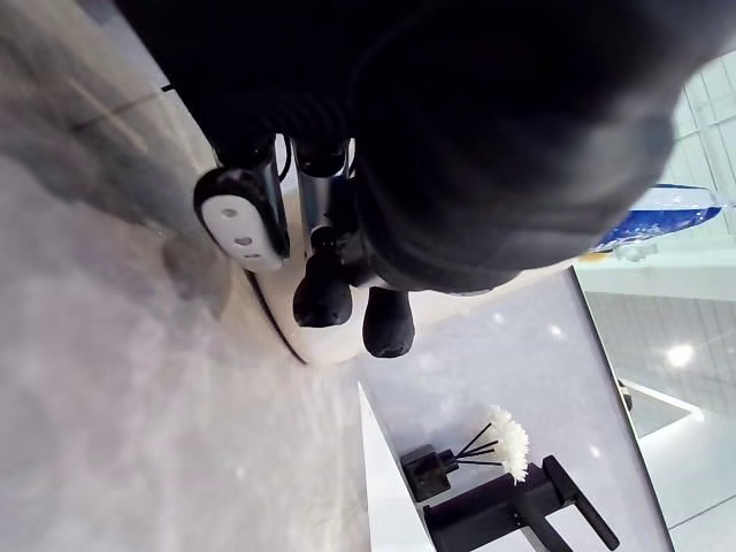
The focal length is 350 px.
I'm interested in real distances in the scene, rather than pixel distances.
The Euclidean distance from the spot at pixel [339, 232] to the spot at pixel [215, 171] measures 0.049 meters.
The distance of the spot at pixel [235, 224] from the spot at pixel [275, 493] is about 0.062 meters.
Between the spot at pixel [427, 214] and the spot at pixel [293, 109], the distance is 0.034 meters.
